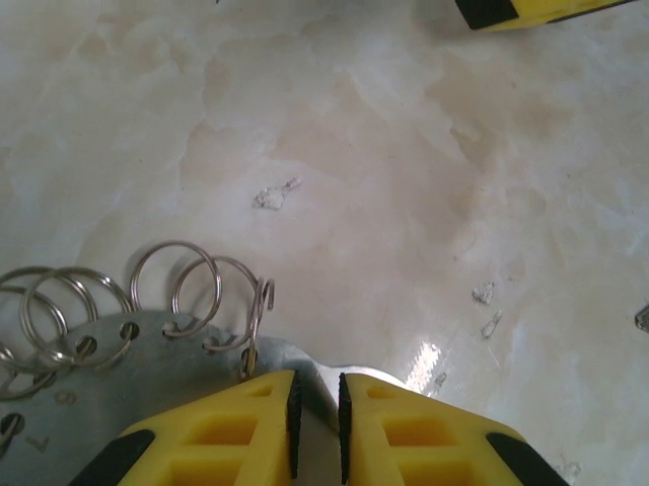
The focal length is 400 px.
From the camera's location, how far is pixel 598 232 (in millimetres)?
150

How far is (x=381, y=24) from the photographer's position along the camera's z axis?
6.00 inches

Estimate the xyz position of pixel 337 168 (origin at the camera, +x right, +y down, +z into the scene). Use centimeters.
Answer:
(0.6, -2.4, 12.5)

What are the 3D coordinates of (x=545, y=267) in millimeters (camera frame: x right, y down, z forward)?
(79, 7, 137)

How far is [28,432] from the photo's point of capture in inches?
3.21

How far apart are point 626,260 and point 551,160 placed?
0.047m

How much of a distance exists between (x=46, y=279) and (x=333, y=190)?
78mm

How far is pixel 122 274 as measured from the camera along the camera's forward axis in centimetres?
9.7

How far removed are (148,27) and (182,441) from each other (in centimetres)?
11.9

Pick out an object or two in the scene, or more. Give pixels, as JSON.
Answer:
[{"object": "keyring", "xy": [122, 349]}]

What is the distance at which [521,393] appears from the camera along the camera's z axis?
11.9 centimetres

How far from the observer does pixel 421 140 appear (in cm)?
13.9

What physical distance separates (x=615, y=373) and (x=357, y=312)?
93 millimetres

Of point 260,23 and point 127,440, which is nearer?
point 127,440

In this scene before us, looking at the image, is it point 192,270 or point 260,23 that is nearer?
point 192,270

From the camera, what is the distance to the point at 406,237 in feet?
0.408

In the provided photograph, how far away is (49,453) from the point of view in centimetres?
8.2

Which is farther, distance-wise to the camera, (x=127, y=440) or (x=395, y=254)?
(x=395, y=254)
